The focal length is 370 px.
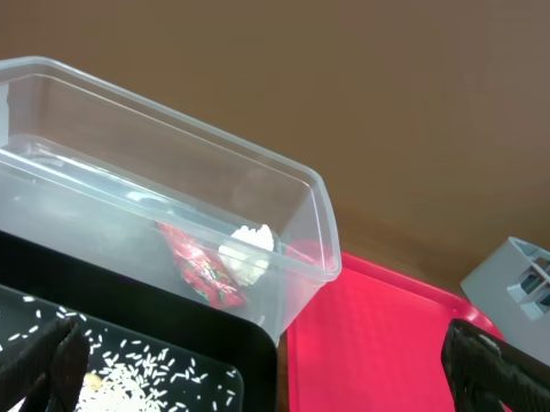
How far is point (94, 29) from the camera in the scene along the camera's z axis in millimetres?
517

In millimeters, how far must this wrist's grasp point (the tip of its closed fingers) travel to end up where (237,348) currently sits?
199

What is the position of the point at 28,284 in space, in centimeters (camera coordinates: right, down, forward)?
(-17.5, 5.6, 25.7)

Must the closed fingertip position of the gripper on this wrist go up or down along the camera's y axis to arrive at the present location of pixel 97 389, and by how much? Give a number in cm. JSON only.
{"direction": "down", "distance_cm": 8.1}

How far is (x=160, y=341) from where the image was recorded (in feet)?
0.903

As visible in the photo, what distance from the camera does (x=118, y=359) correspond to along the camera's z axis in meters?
0.249

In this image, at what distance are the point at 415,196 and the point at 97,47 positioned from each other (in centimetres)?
56.4

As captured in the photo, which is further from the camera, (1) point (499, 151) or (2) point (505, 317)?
(1) point (499, 151)

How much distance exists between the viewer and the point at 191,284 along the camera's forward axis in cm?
27.2

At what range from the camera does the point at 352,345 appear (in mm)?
363

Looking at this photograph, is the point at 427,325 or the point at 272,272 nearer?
the point at 272,272

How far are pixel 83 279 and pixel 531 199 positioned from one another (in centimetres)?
72.7

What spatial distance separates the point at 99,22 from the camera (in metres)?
0.513

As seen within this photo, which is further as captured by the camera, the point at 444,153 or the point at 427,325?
the point at 444,153

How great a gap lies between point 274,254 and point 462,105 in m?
0.484

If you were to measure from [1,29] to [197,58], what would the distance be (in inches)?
10.96

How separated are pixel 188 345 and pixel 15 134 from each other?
27.2cm

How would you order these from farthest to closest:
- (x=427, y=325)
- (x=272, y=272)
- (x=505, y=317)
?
(x=505, y=317)
(x=427, y=325)
(x=272, y=272)

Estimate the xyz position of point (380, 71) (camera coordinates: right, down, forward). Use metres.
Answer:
(0.157, -0.200, 0.556)

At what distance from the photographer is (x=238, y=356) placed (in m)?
0.280

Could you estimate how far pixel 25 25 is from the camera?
512 millimetres

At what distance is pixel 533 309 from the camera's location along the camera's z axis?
46.3cm

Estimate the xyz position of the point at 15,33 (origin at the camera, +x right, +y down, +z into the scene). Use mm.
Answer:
(-370, -246, 516)

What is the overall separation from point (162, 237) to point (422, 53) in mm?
482

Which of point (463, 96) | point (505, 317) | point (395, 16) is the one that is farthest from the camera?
point (463, 96)

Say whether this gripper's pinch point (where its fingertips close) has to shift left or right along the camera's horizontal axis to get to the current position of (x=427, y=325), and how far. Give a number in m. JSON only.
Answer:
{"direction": "right", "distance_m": 0.186}

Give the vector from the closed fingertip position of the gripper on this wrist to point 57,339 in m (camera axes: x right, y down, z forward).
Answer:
(-0.046, -0.004, -0.013)
